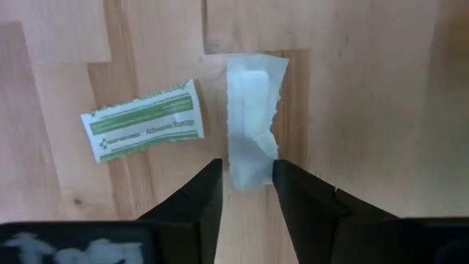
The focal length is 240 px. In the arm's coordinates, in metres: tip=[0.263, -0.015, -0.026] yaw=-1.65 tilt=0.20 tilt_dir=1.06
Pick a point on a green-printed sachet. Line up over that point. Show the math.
Green-printed sachet: pixel (143, 125)
Spot straight below the gripper: (256, 172)
Error right in the picture ≈ -0.050 m
Error up in the picture ≈ 0.021 m
Picture right, in the arm's axes = (cos(yaw), sin(yaw)) = (cos(-1.65), sin(-1.65)) = (-0.079, -0.997)
Picture up, in the arm's axes = (-sin(yaw), cos(yaw)) = (0.997, -0.079)
Move = error right × picture right + error up × picture up = -0.050 × (-0.079, -0.997) + 0.021 × (0.997, -0.079) = (0.025, 0.048) m
Goal = tip + move = (0.263, -0.015) + (0.025, 0.048) = (0.288, 0.033) m
Distance to move = √(0.025² + 0.048²) = 0.054 m
Lined up to begin with (within 0.02 m)? 0.054 ≥ 0.02, so no
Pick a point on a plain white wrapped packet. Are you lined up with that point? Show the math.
Plain white wrapped packet: pixel (252, 116)
Spot straight below the gripper: (256, 172)
Error right in the picture ≈ -0.002 m
Error up in the picture ≈ 0.026 m
Picture right, in the arm's axes = (cos(yaw), sin(yaw)) = (cos(-1.65), sin(-1.65)) = (-0.079, -0.997)
Picture up, in the arm's axes = (-sin(yaw), cos(yaw)) = (0.997, -0.079)
Move = error right × picture right + error up × picture up = -0.002 × (-0.079, -0.997) + 0.026 × (0.997, -0.079) = (0.026, 0.000) m
Goal = tip + move = (0.263, -0.015) + (0.026, 0.000) = (0.289, -0.015) m
Distance to move = √(0.026² + 0.000²) = 0.026 m
Lined up (within 0.02 m)? 0.026 ≥ 0.02, so no
